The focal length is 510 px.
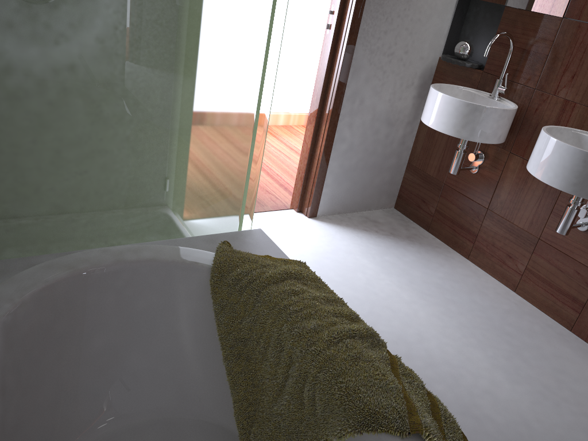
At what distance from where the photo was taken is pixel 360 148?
287 cm

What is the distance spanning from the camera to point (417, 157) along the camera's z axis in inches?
120

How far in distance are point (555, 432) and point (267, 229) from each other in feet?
5.13

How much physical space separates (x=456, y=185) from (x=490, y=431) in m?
1.45

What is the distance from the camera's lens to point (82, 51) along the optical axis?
3.99 feet

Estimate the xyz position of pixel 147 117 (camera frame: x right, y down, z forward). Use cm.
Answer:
(-39, -28, 137)

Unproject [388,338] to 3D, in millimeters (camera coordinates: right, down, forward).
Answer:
(384, 480, 2073)

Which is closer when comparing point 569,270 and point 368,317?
point 368,317

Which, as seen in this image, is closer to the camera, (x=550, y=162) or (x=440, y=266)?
(x=550, y=162)

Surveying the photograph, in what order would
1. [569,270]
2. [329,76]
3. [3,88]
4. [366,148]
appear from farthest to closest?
1. [366,148]
2. [329,76]
3. [569,270]
4. [3,88]

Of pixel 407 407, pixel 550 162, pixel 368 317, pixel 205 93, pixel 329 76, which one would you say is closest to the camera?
pixel 407 407

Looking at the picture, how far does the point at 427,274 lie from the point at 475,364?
2.09 ft

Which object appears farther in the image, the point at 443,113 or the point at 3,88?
the point at 443,113

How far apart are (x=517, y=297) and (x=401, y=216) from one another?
87cm

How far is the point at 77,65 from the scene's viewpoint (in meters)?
1.22

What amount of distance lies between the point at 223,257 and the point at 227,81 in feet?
1.63

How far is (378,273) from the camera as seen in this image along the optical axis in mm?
2518

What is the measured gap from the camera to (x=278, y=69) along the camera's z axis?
417 cm

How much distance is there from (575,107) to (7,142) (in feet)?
7.23

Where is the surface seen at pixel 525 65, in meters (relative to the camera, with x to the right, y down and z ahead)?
(1.10, -0.74, 2.42)

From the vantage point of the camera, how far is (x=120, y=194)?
1.44 metres

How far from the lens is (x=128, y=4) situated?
1217 mm

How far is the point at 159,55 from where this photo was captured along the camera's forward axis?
51.7 inches
